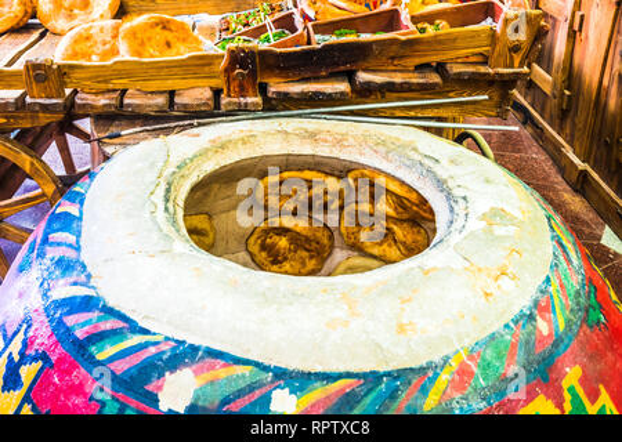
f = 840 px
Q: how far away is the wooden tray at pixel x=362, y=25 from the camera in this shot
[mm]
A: 2673 mm
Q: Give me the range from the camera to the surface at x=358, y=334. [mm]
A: 1444 mm
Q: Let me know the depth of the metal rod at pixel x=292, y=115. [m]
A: 2.09 m
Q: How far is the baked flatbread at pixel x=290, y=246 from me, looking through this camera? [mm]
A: 2167 mm
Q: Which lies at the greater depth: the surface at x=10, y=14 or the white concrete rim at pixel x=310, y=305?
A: The surface at x=10, y=14
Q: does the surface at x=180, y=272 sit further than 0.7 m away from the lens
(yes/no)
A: Yes
